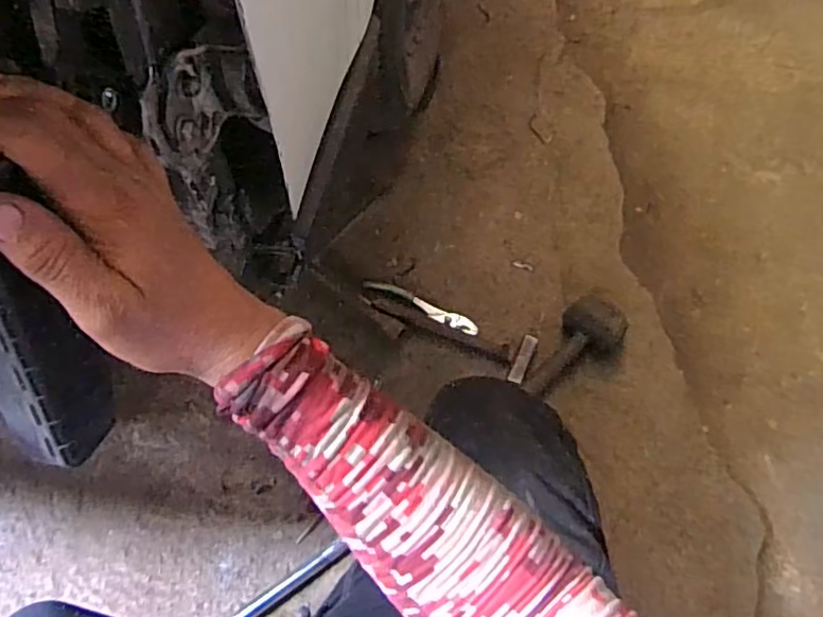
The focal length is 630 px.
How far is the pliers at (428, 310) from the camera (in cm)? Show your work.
Edges: (364, 281), (478, 332)
Actual size parallel to the image plane ≈ 19.9 cm
Size in the image = √((478 − 364)² + (332 − 281)²) = 125 px
Depth = focal length × actual size ÷ size in the image = 630 × 19.9 ÷ 125 = 100.3 cm
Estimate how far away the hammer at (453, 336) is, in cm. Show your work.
Edges: (372, 307), (533, 361)
Actual size parallel to the image plane ≈ 26.6 cm
Size in the image = √((533 − 372)² + (361 − 307)²) = 170 px
Depth = focal length × actual size ÷ size in the image = 630 × 26.6 ÷ 170 = 98.6 cm
